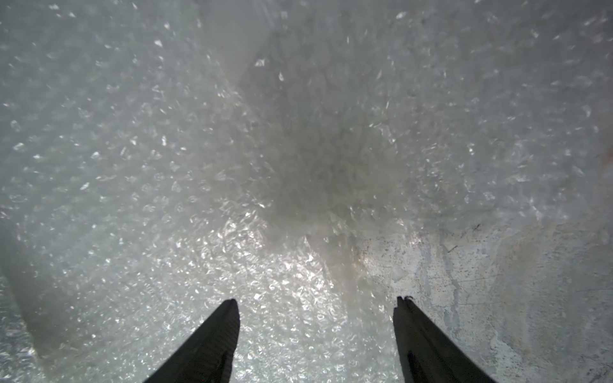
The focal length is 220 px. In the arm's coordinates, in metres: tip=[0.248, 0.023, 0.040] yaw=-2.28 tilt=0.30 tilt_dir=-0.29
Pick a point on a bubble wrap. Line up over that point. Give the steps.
Bubble wrap: at (218, 137)
Going straight down, the gripper lands at: (318, 268)
Gap right in the picture: about -0.055 m
Gap up in the picture: about 0.072 m
Picture right, in the arm's axes = (cos(yaw), sin(yaw)) = (cos(-2.28), sin(-2.28)) = (-0.651, -0.759)
Picture up, in the arm's axes = (-sin(yaw), cos(yaw)) = (0.759, -0.651)
Move = gap right * picture right + gap up * picture up = -0.055 * (-0.651, -0.759) + 0.072 * (0.759, -0.651) = (0.090, -0.005) m
Goal = tip + move = (0.248, 0.023) + (0.090, -0.005) = (0.338, 0.018) m
Distance to move = sqrt(0.090^2 + (-0.005)^2) = 0.090 m
Already lined up (within 0.02 m)? 0.090 >= 0.02, so no
